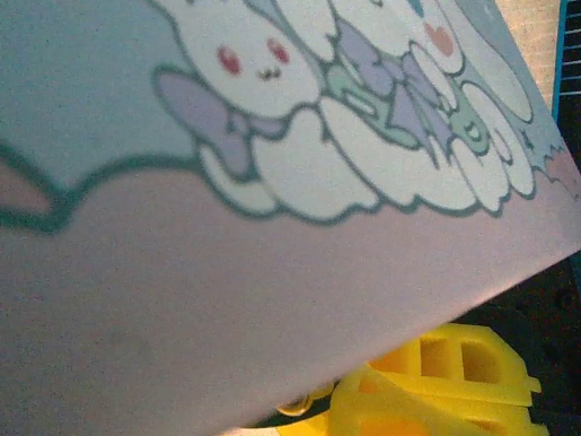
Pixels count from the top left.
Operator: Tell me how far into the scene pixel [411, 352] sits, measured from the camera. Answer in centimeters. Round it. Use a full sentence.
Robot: Pixel [411, 352] lies at roughly 11cm from the camera.
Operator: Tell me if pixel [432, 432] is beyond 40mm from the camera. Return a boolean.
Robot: true
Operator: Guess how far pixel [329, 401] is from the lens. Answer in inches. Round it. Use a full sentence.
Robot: Along the camera's viewing axis, pixel [329, 401] is 3in out.
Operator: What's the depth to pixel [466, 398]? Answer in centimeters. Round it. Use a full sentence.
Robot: The estimated depth of pixel [466, 398] from the camera is 11cm.
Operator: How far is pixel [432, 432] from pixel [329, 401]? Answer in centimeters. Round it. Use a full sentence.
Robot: From pixel [432, 432] to pixel [329, 401] it is 2cm.
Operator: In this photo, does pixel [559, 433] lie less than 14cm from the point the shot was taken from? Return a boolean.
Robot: true
